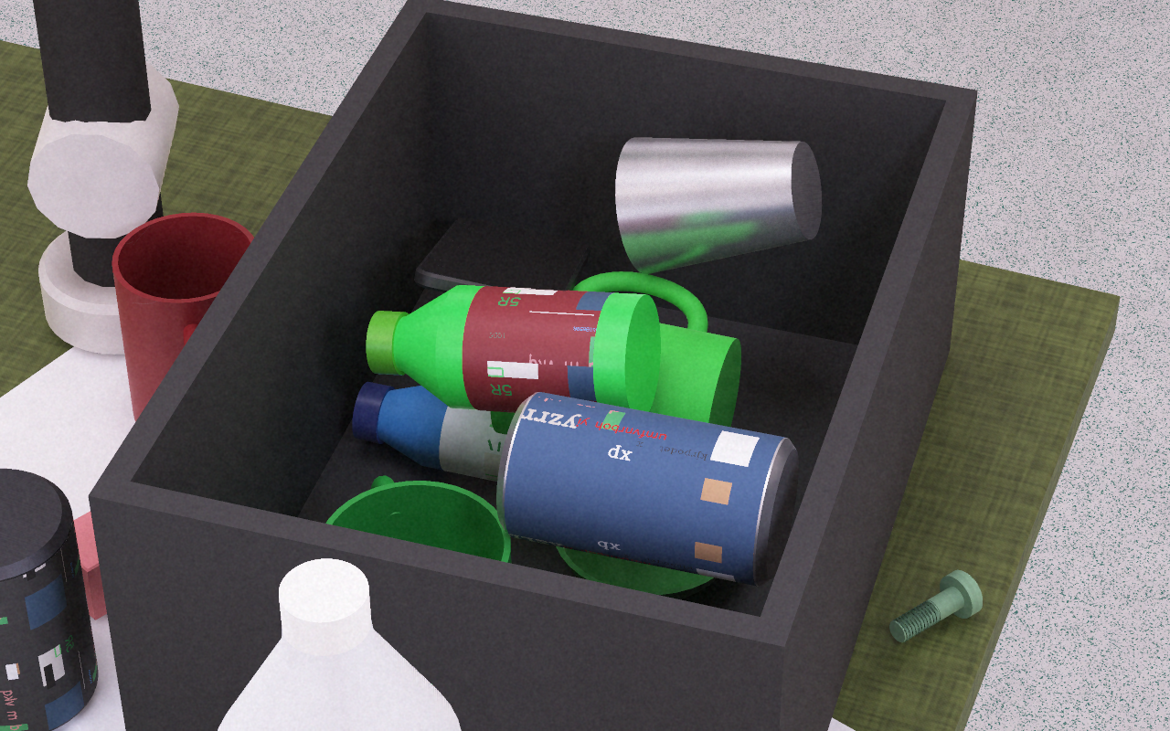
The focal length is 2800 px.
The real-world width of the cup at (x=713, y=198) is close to 6 cm.
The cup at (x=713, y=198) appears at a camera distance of 136 cm.
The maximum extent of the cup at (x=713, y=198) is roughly 10 cm.
